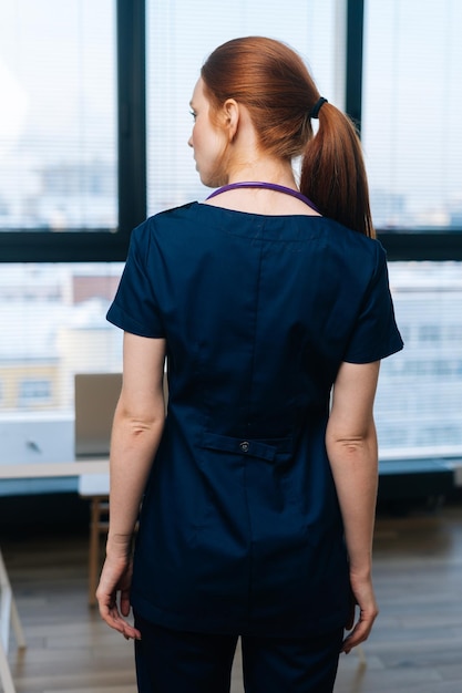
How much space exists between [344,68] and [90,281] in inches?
55.7

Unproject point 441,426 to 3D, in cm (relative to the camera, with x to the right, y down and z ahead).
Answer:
(99, 38, 430)

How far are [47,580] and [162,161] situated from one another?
1.74 metres

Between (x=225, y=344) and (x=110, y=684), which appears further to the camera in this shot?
(x=110, y=684)

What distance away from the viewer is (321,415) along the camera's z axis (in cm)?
136

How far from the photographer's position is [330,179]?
1.38m

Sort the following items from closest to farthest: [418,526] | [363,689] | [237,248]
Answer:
[237,248], [363,689], [418,526]

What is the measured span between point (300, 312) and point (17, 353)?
2712mm

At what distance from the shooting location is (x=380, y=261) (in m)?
1.31

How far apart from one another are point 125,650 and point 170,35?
240 cm

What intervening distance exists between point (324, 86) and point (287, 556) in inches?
119

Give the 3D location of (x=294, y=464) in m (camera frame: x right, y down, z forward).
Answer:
(0.09, 0.17, 1.33)

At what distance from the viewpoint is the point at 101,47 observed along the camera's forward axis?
3.71 meters

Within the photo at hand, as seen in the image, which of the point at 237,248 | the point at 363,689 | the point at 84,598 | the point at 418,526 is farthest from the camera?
the point at 418,526

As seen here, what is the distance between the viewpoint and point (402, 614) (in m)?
3.16

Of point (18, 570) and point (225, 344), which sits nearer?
point (225, 344)

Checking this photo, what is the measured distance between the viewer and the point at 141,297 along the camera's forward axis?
1.28 metres

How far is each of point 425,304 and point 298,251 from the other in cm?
304

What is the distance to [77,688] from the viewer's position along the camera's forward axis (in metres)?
2.60

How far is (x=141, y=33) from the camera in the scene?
12.1 feet

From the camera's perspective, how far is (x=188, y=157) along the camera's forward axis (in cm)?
383

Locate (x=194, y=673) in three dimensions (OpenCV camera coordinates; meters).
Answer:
(-0.05, 0.48, 1.35)

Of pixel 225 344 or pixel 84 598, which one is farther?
pixel 84 598
